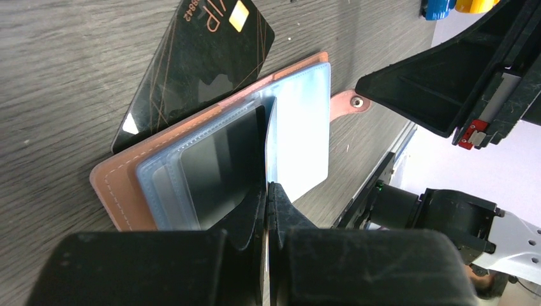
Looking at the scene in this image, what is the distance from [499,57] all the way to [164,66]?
18.3cm

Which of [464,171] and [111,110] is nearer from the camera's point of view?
[111,110]

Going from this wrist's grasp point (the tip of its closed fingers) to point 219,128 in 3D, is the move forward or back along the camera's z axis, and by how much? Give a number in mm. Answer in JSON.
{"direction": "back", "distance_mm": 28}

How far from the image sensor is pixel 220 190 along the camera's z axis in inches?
5.33

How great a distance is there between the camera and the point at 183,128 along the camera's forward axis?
0.113m

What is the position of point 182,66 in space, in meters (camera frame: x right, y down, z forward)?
(-0.034, -0.034, 0.108)

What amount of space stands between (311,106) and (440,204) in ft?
0.895

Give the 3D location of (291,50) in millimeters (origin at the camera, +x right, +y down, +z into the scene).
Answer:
(13, -61, 164)

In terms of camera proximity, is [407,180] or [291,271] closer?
[291,271]

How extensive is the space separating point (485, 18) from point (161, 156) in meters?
0.193

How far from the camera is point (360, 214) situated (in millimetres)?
390

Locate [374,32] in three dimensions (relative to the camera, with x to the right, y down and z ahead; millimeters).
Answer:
(99, -116, 261)

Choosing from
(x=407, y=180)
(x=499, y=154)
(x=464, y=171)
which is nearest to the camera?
(x=499, y=154)

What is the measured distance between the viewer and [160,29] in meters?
0.097

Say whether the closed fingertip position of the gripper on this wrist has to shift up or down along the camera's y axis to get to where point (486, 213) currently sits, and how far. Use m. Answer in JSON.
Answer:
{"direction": "down", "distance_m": 0.054}

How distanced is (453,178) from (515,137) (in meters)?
0.152

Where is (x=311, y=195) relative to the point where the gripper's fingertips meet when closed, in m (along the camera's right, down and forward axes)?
(0.041, 0.020, 0.105)

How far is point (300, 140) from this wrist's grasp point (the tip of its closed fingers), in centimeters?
5.2

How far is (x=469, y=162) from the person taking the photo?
603 mm

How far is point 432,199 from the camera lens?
14.44 inches

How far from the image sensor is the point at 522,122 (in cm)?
50.9

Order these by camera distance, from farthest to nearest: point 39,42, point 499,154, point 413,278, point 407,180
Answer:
point 407,180
point 499,154
point 39,42
point 413,278

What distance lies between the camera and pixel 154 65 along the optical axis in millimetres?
99

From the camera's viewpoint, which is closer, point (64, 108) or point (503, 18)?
point (64, 108)

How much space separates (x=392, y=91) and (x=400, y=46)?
0.177 m

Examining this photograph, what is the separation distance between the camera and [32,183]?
0.080 metres

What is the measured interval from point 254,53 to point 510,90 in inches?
5.72
